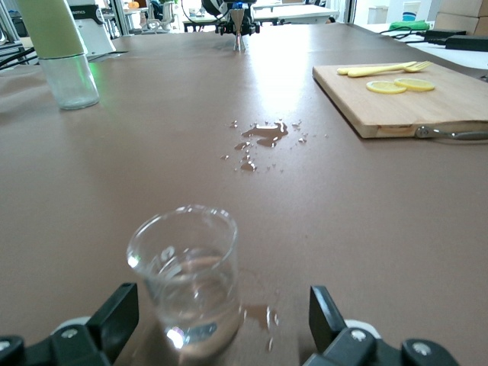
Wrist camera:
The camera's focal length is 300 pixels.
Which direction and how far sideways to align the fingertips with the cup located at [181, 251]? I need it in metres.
0.03 metres to the left
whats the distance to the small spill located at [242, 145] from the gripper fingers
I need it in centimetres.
21 centimetres
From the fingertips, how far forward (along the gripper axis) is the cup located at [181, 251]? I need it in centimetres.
4 centimetres
